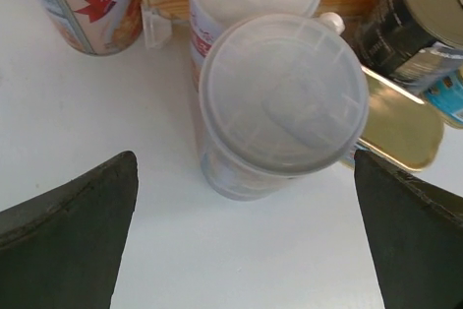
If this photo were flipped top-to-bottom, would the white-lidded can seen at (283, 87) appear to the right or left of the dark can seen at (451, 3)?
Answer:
Left
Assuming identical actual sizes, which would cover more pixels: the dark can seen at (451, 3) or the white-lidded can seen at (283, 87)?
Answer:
The white-lidded can
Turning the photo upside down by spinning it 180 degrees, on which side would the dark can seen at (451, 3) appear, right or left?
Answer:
Left
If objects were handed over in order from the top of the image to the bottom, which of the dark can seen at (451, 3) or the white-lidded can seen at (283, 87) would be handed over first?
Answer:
The dark can
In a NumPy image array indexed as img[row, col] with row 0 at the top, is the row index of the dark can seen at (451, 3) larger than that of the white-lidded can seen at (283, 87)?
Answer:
No
